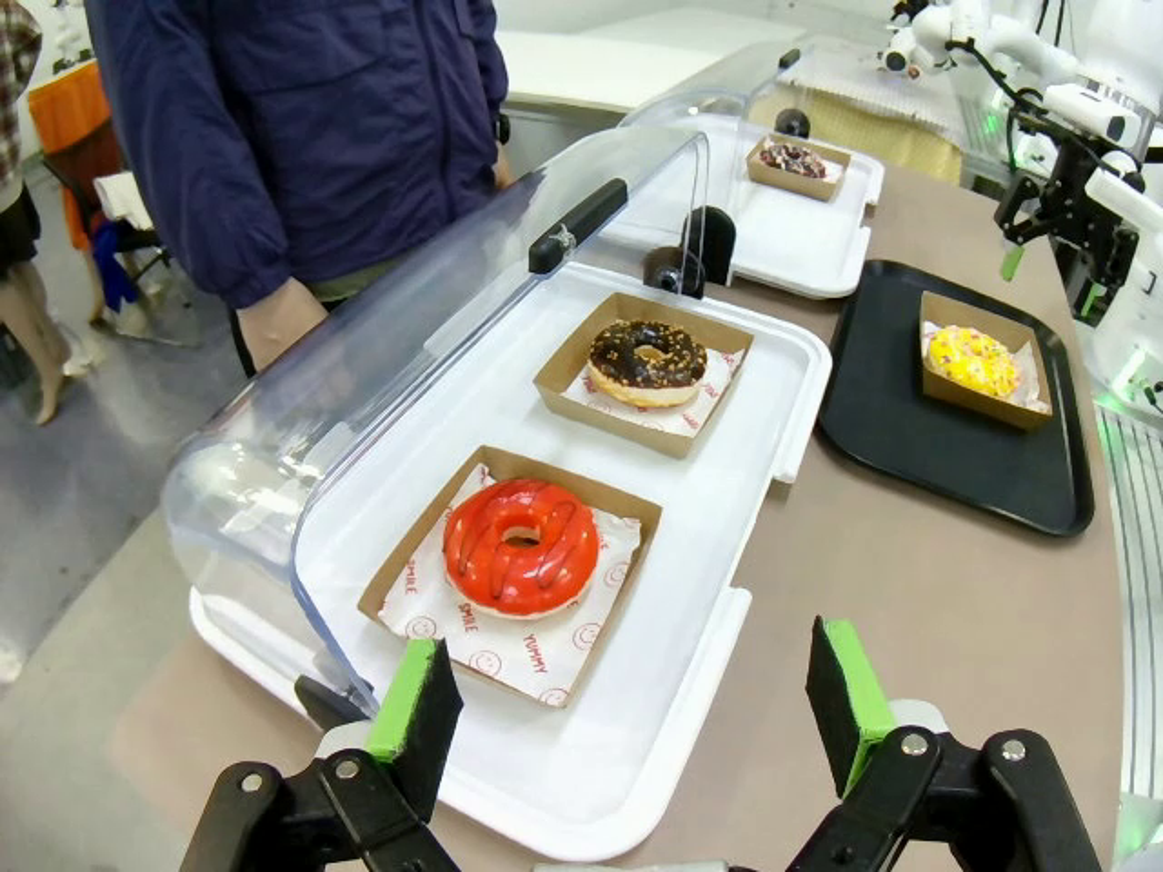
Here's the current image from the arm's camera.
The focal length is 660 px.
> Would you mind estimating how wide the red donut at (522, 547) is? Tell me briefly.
9.1 centimeters
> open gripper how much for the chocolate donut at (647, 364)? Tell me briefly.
Somewhere near 8.9 centimeters.
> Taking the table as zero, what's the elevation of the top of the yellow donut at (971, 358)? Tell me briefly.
It reaches 4.1 centimeters.
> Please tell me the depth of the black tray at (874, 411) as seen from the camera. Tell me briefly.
Close to 51.9 centimeters.
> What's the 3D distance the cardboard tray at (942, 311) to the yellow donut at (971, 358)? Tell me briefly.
I get 10.8 centimeters.
